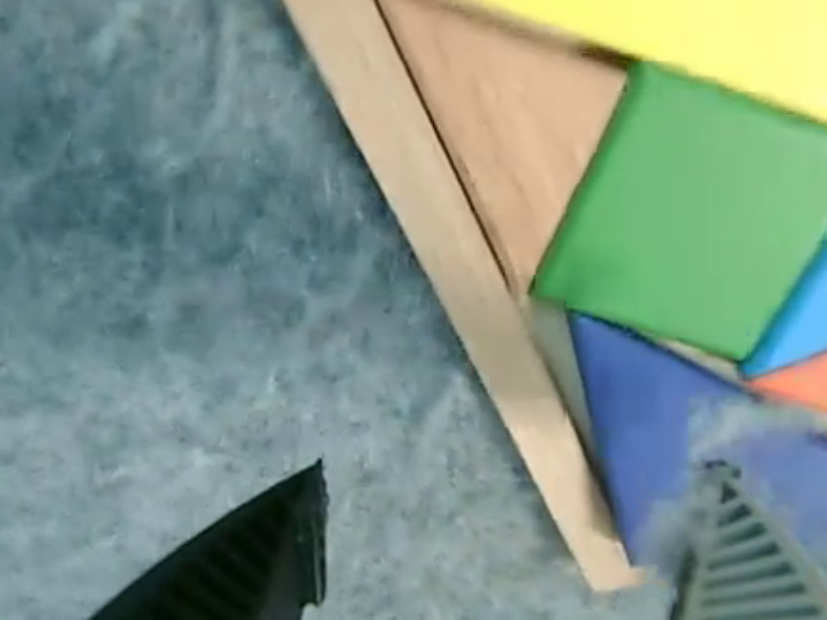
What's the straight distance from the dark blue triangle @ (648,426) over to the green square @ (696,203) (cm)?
~3.4 centimeters

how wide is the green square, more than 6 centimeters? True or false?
false

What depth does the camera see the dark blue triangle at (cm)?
~13.1 centimeters

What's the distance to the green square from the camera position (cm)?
~11.8 centimeters

